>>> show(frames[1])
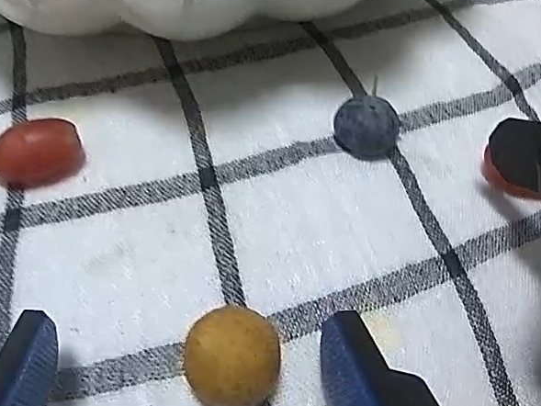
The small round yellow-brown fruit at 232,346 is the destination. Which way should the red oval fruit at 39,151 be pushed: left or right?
right
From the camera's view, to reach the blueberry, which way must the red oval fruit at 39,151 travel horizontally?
right
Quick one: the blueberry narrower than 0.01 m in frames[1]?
no
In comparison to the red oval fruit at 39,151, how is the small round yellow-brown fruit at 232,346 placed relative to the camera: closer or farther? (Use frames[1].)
closer
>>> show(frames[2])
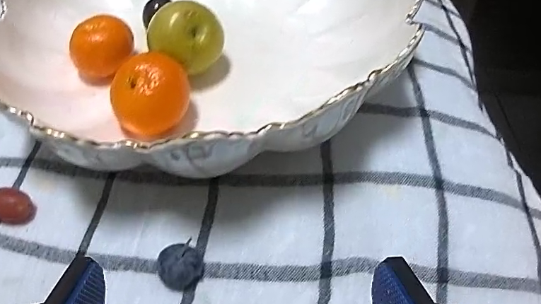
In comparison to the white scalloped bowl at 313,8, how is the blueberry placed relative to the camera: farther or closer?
closer
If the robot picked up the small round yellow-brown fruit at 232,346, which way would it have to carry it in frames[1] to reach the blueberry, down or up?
up
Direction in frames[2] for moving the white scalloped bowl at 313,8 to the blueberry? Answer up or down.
down
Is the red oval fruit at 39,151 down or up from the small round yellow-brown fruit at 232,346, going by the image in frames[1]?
up
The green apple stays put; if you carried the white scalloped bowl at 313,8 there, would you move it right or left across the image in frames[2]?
left
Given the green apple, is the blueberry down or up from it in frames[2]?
down
